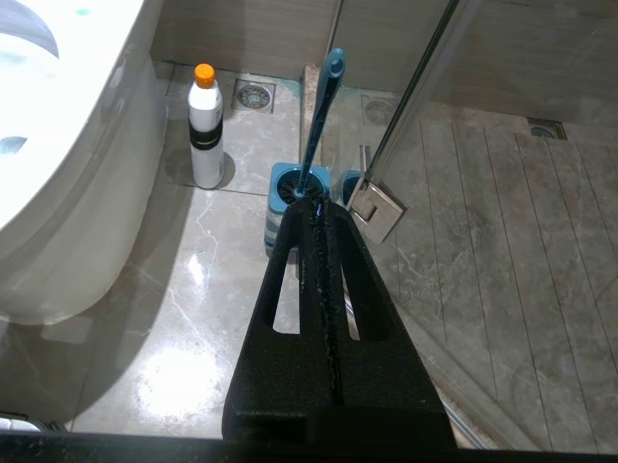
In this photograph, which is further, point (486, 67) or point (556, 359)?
point (556, 359)

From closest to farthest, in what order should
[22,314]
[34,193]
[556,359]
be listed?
[34,193] < [22,314] < [556,359]

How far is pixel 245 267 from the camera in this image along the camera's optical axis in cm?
80.3

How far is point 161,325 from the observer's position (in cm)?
70.5

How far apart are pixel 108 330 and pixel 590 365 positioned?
846mm

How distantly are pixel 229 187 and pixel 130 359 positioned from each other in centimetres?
39.7

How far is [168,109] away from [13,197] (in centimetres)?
62.2

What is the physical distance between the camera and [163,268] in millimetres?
753

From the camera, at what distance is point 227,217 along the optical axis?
0.843 metres

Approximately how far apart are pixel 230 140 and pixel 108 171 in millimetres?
336

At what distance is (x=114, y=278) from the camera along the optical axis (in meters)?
0.717

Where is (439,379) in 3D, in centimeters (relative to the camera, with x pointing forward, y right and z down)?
(70.3, 21.5, 24.7)

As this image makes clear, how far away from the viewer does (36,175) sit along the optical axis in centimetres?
37.5

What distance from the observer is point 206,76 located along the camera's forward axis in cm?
66.6

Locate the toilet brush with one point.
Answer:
[321,109]

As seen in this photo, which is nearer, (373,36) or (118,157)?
(118,157)

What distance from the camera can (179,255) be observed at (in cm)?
77.1

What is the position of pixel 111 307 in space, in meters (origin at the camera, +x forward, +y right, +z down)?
(0.698, -0.349, 0.133)

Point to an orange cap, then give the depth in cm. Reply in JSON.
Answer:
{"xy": [205, 76], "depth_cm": 66.5}
